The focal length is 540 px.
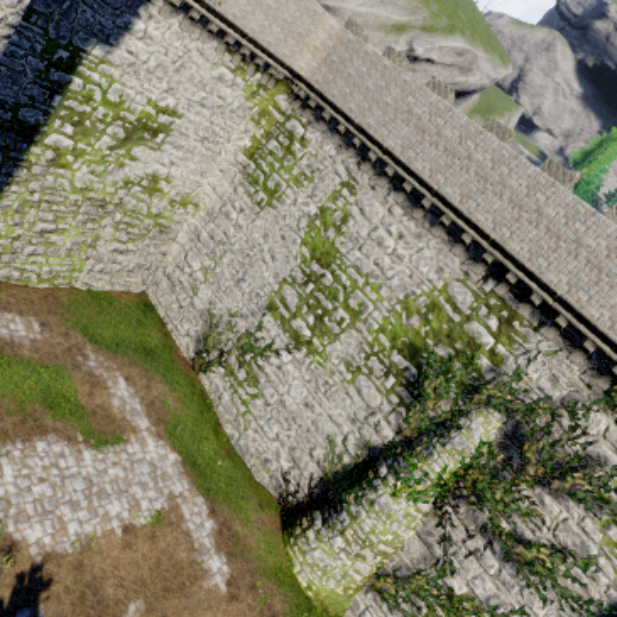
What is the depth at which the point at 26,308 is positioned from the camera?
793 inches

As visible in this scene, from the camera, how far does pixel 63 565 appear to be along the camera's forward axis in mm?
15063

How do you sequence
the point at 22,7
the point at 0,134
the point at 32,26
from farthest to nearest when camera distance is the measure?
1. the point at 0,134
2. the point at 32,26
3. the point at 22,7

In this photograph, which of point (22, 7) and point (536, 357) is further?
point (536, 357)

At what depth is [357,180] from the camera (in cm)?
2187

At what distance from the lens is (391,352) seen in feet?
68.5

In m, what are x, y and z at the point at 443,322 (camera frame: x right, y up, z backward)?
(4.69, -0.37, -19.95)

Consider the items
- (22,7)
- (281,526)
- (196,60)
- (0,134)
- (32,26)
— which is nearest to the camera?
(22,7)

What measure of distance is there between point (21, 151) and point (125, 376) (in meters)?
9.50

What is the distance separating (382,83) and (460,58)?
45.7 meters

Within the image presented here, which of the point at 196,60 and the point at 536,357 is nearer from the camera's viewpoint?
the point at 536,357

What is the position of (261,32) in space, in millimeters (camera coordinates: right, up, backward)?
(-1889, 10832, -20213)

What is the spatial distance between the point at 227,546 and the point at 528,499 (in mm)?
9964

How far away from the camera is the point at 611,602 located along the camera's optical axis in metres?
17.3

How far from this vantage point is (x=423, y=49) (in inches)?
2248

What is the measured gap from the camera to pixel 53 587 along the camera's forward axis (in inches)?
572

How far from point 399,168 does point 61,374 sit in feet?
48.4

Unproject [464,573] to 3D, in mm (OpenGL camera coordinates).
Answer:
(4979, -8618, -19323)

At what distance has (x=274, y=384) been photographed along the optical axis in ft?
76.8

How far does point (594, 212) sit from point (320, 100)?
11.3 m

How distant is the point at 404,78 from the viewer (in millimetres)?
20517

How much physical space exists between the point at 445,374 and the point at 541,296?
416 cm
